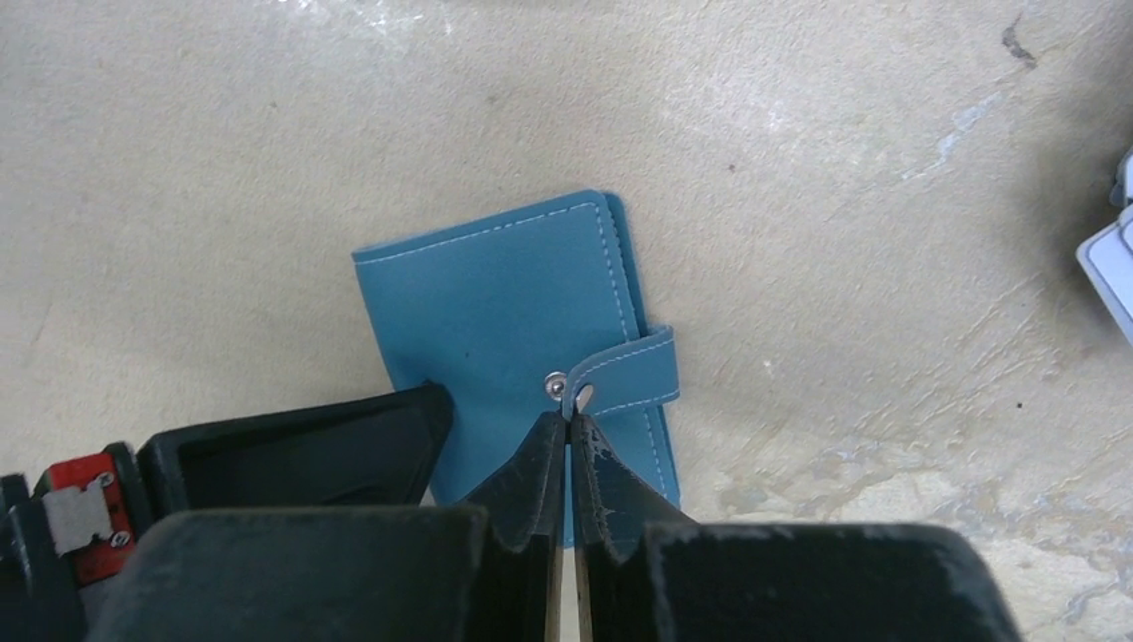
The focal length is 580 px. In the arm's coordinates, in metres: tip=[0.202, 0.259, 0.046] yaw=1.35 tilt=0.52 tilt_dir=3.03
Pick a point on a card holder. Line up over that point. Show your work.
Card holder: at (501, 294)
Going straight down, the gripper lands at: (576, 392)
Offset right in the image: about -0.022 m
Offset up in the image: about 0.029 m
Image right, in the arm's axes = (cos(yaw), sin(yaw)) = (cos(1.35), sin(1.35)) = (0.219, 0.976)
Image up, in the arm's axes = (-sin(yaw), cos(yaw)) = (-0.976, 0.219)
Move = offset right * image right + offset up * image up = -0.022 * (0.219, 0.976) + 0.029 * (-0.976, 0.219) = (-0.033, -0.015) m
New position = tip + move = (0.202, 0.259) + (-0.033, -0.015) = (0.169, 0.244) m
Distance to move = sqrt((-0.033)^2 + (-0.015)^2) = 0.036 m
Lined up before the move (within 0.02 m)? 0.036 >= 0.02, so no
